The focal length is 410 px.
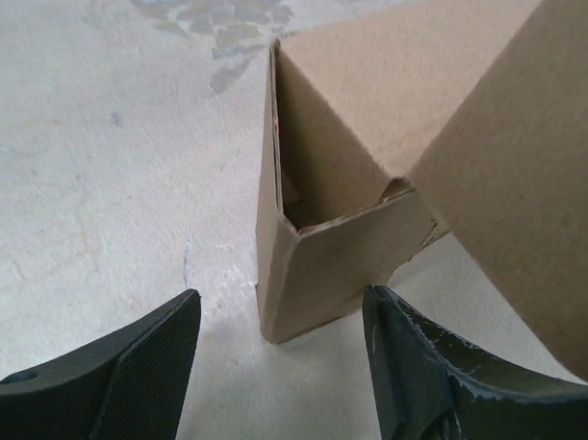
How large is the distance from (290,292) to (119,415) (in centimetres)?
5.0

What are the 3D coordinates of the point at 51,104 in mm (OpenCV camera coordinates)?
(-126, -60, 218)

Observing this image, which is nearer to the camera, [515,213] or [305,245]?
[515,213]

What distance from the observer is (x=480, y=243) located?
0.072 metres

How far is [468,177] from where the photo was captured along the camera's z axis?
69 mm

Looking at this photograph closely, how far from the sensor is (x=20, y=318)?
161 millimetres

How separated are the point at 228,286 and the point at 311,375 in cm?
4.9

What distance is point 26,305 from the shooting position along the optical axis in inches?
6.45

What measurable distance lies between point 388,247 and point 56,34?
240mm

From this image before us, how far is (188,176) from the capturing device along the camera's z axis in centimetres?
20.0

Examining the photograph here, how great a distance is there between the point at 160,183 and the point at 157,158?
16mm

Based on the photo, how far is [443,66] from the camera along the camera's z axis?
0.106 meters

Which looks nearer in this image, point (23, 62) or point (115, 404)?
point (115, 404)

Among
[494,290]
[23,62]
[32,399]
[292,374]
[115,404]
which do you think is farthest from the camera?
[23,62]

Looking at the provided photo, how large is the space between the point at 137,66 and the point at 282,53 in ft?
0.549

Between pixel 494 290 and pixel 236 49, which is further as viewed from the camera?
pixel 236 49

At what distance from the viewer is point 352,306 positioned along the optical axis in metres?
0.162

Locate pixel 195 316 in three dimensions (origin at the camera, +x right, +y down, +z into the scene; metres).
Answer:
(-0.033, 0.033, 0.141)

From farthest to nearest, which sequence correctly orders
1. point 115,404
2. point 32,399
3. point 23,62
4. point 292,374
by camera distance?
point 23,62, point 292,374, point 115,404, point 32,399

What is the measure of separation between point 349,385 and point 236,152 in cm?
12.2

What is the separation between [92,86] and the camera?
0.226 m

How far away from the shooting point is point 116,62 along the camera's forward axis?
23.7cm

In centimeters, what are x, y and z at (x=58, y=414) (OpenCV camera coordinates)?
(-3.5, 2.9, 6.1)
